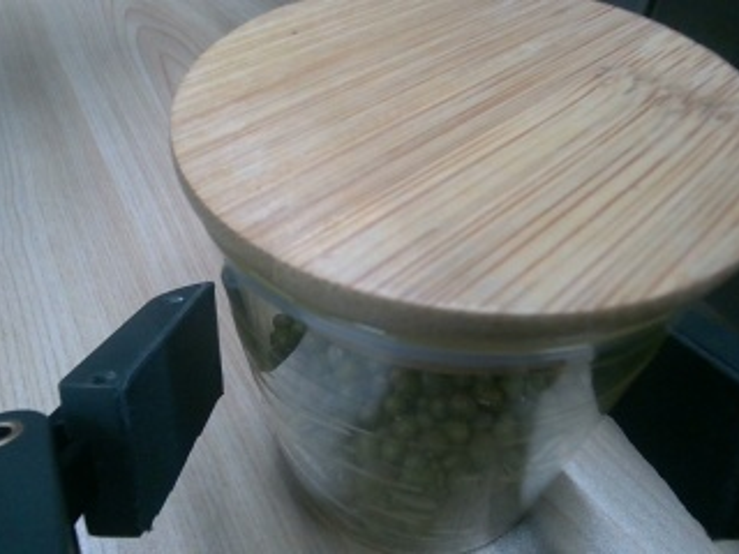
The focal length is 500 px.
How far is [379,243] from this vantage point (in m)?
0.06

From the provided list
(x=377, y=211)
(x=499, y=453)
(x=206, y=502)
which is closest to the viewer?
(x=377, y=211)

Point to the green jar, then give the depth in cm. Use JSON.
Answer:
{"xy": [442, 460], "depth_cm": 8.2}

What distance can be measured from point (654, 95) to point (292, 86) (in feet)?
0.18

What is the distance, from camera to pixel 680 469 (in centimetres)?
7.6

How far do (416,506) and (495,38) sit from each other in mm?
90

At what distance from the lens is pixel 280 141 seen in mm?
69

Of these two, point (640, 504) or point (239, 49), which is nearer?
point (239, 49)

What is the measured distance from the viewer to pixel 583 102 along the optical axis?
0.250 ft

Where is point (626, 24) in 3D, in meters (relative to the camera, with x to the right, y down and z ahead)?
(0.048, -0.047, 0.094)

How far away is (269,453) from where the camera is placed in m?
0.15

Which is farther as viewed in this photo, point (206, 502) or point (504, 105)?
point (206, 502)

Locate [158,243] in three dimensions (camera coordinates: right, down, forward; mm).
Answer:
(-81, -13, 190)

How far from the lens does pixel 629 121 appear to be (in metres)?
0.07

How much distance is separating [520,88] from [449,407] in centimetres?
5.0

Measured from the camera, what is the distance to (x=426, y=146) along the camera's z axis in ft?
0.23

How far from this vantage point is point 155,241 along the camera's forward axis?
19.2 cm

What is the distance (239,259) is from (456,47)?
0.184ft
